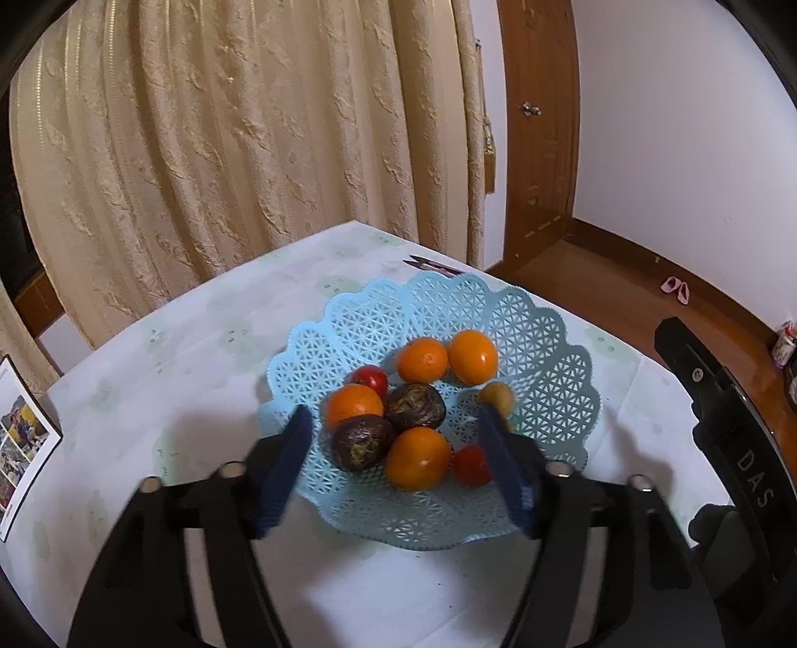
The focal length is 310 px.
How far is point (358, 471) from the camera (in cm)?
16.5
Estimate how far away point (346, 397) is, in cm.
19.0
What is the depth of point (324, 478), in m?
0.155
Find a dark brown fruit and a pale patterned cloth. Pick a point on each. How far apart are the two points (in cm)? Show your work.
Dark brown fruit: at (413, 404), depth ~ 19.5 cm
Pale patterned cloth: at (187, 138), depth ~ 43.5 cm
Difference across the image ~ 63.1 cm
Depth difference = 43.5 - 19.5 = 24.0 cm
Distance = sqrt(difference across the image**2 + depth difference**2) = sqrt(63.1**2 + 24.0**2) = 67.5 cm
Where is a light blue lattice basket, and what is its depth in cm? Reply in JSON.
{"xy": [361, 329], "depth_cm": 25.9}
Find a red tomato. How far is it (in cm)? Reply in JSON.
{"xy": [471, 471], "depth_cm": 15.8}
